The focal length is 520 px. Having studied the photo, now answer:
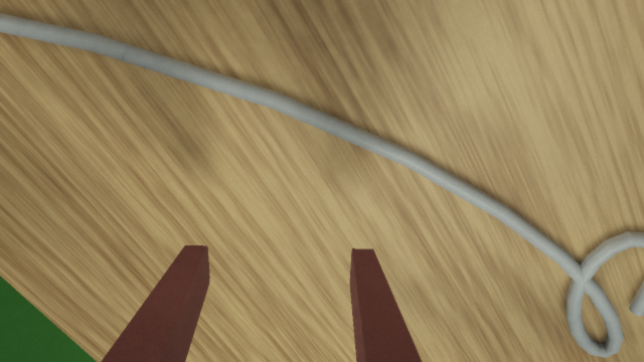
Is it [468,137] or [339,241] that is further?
[339,241]

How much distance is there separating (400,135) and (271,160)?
0.05 meters

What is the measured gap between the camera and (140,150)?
0.20 meters

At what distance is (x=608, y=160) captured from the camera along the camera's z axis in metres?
0.18

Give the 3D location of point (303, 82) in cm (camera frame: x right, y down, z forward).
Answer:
(-0.6, -3.3, 17.6)

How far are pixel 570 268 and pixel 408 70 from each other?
103mm

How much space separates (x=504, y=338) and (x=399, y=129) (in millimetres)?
116

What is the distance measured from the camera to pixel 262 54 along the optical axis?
0.17 metres

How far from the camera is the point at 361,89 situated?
17.5 centimetres

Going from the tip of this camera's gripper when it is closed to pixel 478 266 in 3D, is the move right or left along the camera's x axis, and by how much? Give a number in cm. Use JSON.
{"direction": "right", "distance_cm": 7.8}

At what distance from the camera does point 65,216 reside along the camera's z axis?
0.707 ft

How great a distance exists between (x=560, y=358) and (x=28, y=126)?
245mm

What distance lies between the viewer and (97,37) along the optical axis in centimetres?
16.8

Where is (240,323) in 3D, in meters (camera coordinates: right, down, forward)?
(-0.038, 0.066, 0.241)

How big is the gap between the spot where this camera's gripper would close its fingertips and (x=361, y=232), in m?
0.05

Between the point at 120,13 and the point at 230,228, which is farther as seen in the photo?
the point at 230,228

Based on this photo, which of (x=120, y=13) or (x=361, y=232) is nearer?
(x=120, y=13)

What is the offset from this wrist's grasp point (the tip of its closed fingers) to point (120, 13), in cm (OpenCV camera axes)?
(-5.2, -8.1, 0.1)

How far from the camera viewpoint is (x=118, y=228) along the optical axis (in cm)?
21.7

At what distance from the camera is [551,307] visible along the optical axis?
8.68 inches

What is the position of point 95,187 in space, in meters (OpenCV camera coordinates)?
(-0.090, 0.003, 0.206)

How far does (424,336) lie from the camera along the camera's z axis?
0.24 meters

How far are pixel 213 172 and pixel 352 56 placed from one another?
0.07 m

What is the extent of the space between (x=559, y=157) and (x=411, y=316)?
0.309 ft
